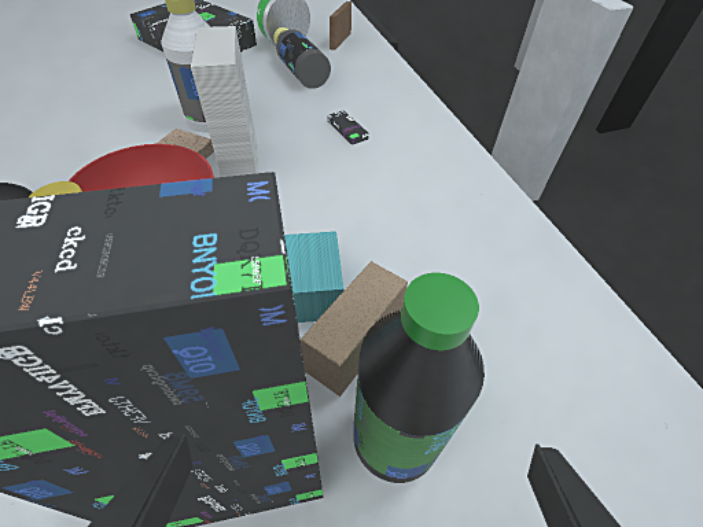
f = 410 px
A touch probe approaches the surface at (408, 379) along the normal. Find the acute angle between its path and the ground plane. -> 28 degrees
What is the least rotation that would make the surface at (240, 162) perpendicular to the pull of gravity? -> 90 degrees
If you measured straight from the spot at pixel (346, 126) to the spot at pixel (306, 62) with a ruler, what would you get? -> 5.2 inches
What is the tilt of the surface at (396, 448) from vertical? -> 0 degrees
